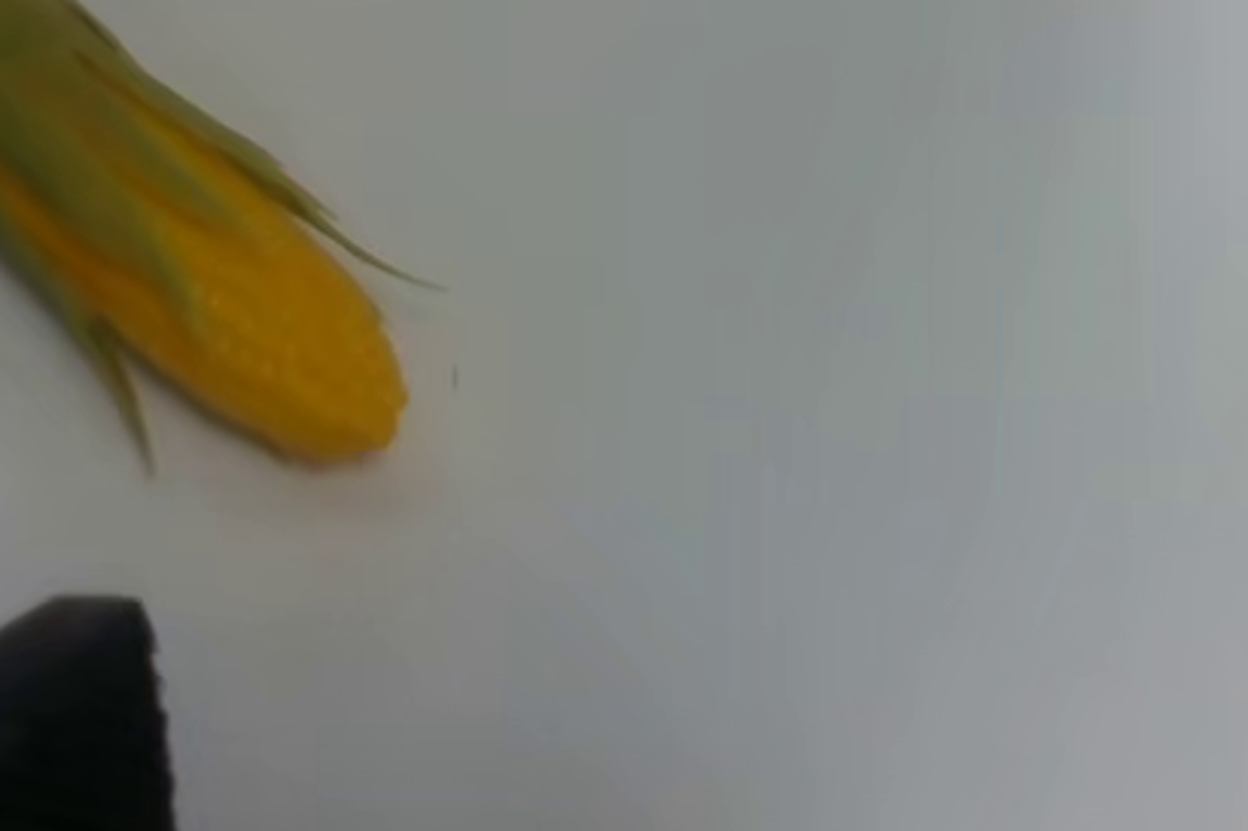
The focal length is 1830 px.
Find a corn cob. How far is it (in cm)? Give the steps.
Position in the image: (156, 266)
Endpoints: (41, 296), (203, 111)
Apparent size = sqrt((203 - 41)^2 + (296 - 111)^2) = 246 px
Real size ≈ 5.2 cm
Distance from the camera = focal length * real size / apparent size = 1830 * 5.2 / 246 = 38.7 cm
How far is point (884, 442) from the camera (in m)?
0.395
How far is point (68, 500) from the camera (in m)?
0.383
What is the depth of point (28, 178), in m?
0.393
